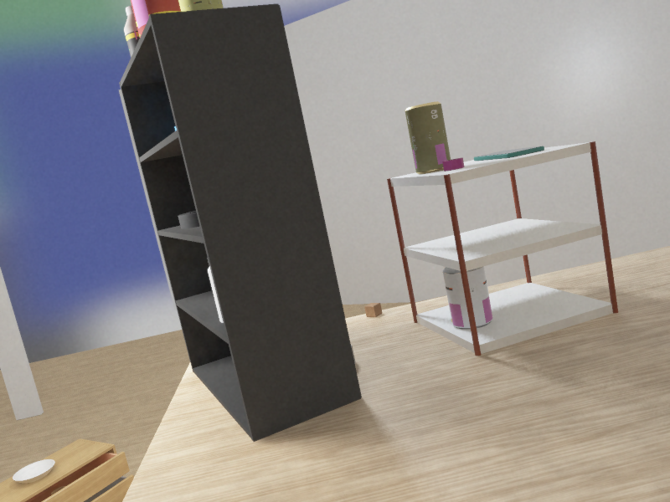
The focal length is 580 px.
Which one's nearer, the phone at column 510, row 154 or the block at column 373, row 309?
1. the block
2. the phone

2

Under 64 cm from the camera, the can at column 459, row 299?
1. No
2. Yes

1

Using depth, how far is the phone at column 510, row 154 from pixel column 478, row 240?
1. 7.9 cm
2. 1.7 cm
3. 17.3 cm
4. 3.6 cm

3

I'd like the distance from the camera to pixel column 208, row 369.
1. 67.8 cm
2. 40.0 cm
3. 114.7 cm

3

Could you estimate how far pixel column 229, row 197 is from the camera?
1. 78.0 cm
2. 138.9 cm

1

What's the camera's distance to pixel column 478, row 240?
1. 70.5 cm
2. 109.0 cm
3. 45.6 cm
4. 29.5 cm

2

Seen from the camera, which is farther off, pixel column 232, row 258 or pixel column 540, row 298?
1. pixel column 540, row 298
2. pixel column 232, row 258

1

